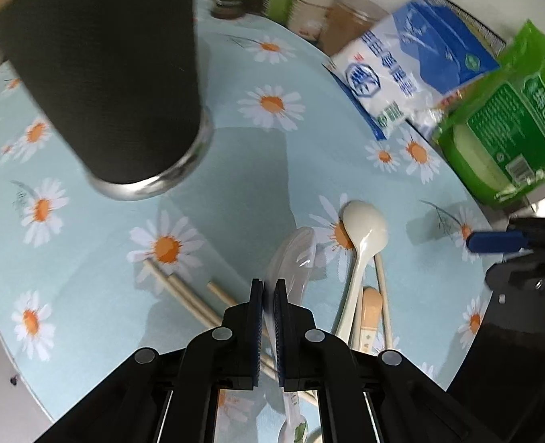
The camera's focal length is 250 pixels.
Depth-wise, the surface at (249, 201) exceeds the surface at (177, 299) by 0.029 m.
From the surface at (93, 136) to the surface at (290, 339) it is 0.137 m.
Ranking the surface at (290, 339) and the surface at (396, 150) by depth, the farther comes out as the surface at (396, 150).
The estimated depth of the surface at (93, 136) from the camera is 0.103 m.
